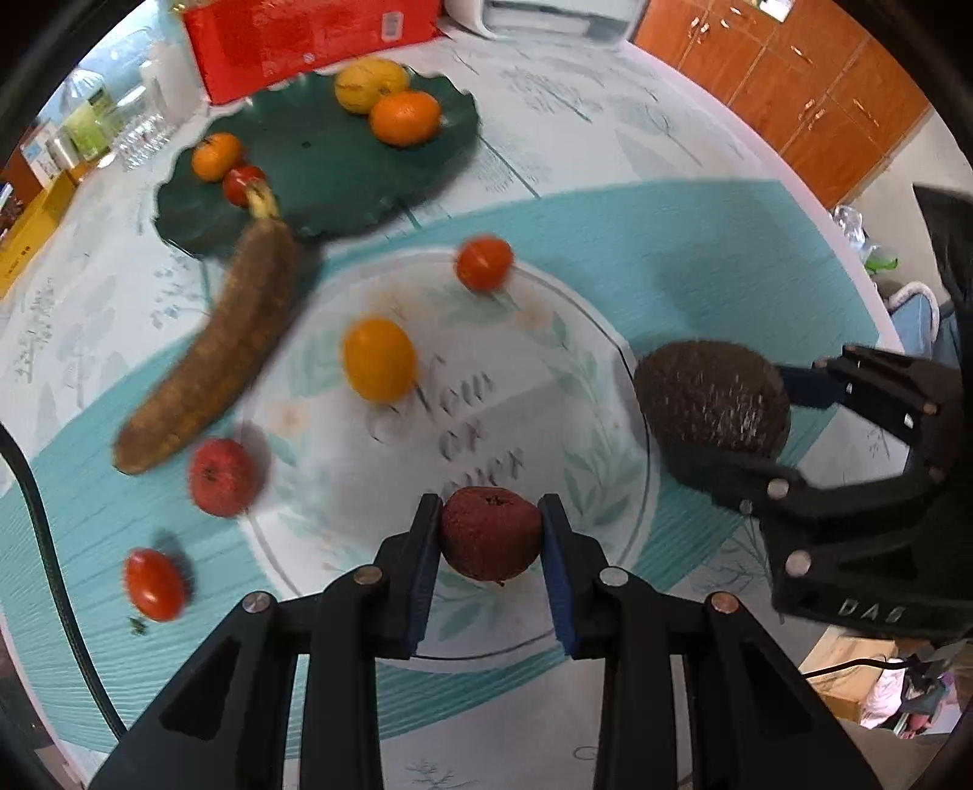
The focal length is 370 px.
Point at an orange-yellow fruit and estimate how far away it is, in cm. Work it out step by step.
Location: (377, 359)
Edge pixels: (346, 379), (411, 342)
Size in pixels = sqrt((411 - 346)^2 + (379 - 342)^2) = 75 px
Physical size ≈ 3.0 cm
Distance from the camera = focal length * physical size / size in pixels = 370 * 3.0 / 75 = 14.8 cm
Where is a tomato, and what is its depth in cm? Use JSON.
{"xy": [483, 261], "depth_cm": 16.3}
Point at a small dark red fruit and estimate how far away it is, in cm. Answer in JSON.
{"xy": [489, 540], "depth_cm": 10.0}
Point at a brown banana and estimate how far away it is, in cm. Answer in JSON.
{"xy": [213, 359], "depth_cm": 12.5}
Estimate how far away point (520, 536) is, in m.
0.102
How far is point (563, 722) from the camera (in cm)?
12.8
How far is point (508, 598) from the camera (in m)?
0.144
